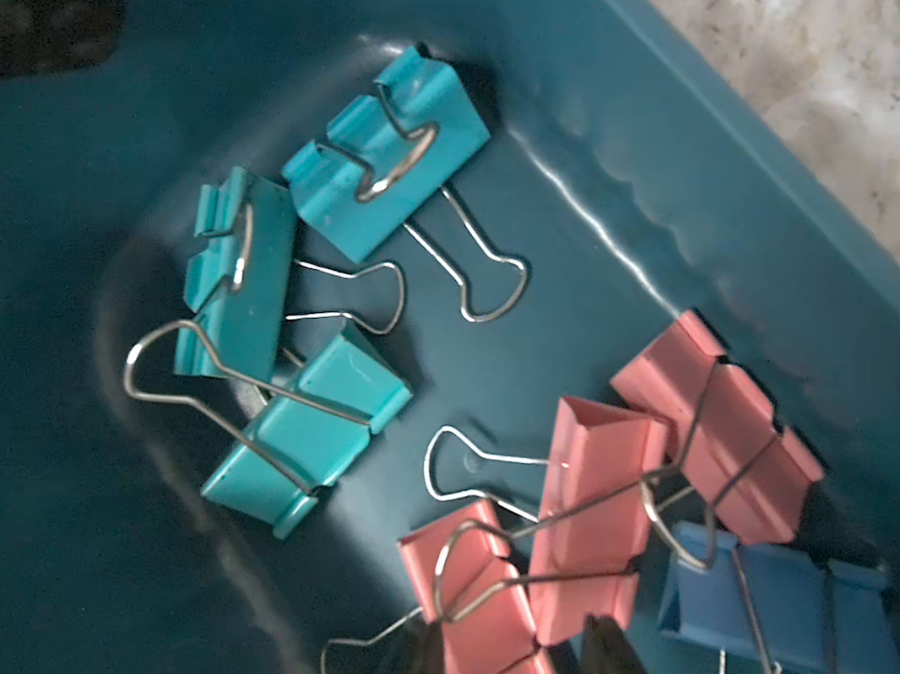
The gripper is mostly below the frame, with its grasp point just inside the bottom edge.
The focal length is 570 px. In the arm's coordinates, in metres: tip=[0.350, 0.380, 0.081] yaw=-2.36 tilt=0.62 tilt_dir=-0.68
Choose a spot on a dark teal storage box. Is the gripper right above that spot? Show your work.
Dark teal storage box: at (111, 619)
Going straight down, the gripper lands at: (529, 579)
Error right in the image ≈ -0.093 m
Error up in the image ≈ -0.007 m
Image right, in the arm's axes = (cos(yaw), sin(yaw)) = (cos(-2.36), sin(-2.36)) = (-0.710, -0.704)
Image up, in the arm's axes = (-sin(yaw), cos(yaw)) = (0.704, -0.710)
Move = error right × image right + error up × image up = -0.093 × (-0.710, -0.704) + (-0.007) × (0.704, -0.710) = (0.061, 0.070) m
Goal = tip + move = (0.350, 0.380) + (0.061, 0.070) = (0.411, 0.450) m
Length of the move = √(0.061² + 0.070²) = 0.093 m
Lined up (within 0.02 m)? 0.093 ≥ 0.02, so no
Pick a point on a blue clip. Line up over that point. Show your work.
Blue clip: at (234, 293)
Going straight down, the gripper lands at: (529, 579)
Error right in the image ≈ -0.077 m
Error up in the image ≈ 0.065 m
Image right, in the arm's axes = (cos(yaw), sin(yaw)) = (cos(-2.36), sin(-2.36)) = (-0.710, -0.704)
Image up, in the arm's axes = (-sin(yaw), cos(yaw)) = (0.704, -0.710)
Move = error right × image right + error up × image up = -0.077 × (-0.710, -0.704) + 0.065 × (0.704, -0.710) = (0.100, 0.008) m
Goal = tip + move = (0.350, 0.380) + (0.100, 0.008) = (0.450, 0.388) m
Length of the move = √(0.100² + 0.008²) = 0.100 m
Lined up before the move (within 0.02 m)? 0.100 ≥ 0.02, so no
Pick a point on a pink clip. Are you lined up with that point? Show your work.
Pink clip: at (668, 374)
Going straight down, the gripper lands at: (529, 579)
Error right in the image ≈ 0.034 m
Error up in the image ≈ 0.046 m
Image right, in the arm's axes = (cos(yaw), sin(yaw)) = (cos(-2.36), sin(-2.36)) = (-0.710, -0.704)
Image up, in the arm's axes = (-sin(yaw), cos(yaw)) = (0.704, -0.710)
Move = error right × image right + error up × image up = 0.034 × (-0.710, -0.704) + 0.046 × (0.704, -0.710) = (0.008, -0.057) m
Goal = tip + move = (0.350, 0.380) + (0.008, -0.057) = (0.358, 0.323) m
Length of the move = √(0.008² + (-0.057)²) = 0.058 m
Lined up (within 0.02 m)? 0.058 ≥ 0.02, so no
